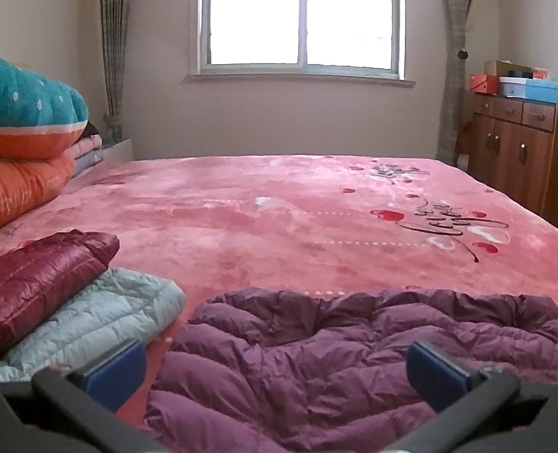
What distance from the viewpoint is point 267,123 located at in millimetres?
2535

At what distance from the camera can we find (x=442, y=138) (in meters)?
2.440

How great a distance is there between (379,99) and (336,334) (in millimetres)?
2340

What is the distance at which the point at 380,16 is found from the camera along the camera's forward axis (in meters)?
2.377

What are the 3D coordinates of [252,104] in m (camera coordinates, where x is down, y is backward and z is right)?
(-0.789, -2.511, -0.169)

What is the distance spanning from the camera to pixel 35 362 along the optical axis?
0.307 meters

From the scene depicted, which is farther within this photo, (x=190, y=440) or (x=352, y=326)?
(x=352, y=326)

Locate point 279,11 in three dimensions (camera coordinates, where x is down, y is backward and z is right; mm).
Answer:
(-1436, -2401, 4)

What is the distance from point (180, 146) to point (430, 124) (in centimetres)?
166.4

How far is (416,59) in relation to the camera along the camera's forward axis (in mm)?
2354

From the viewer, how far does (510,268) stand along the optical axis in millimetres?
648

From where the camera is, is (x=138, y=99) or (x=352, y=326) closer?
(x=352, y=326)

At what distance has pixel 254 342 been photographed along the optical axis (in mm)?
396

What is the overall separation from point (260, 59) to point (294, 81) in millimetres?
286

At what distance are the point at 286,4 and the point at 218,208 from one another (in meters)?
2.038

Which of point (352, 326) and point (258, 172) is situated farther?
point (258, 172)

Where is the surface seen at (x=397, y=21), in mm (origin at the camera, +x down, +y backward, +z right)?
(-1373, -2334, 782)

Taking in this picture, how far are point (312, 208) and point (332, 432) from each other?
703 mm

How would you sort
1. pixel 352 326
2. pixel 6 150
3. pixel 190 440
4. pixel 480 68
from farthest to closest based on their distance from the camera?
pixel 480 68 > pixel 6 150 > pixel 352 326 > pixel 190 440

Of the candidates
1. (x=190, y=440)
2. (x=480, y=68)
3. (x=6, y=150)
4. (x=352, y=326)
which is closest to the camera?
(x=190, y=440)

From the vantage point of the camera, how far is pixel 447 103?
2.363 m

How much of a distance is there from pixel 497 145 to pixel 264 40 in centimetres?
159.9

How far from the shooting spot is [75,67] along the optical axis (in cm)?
229.9
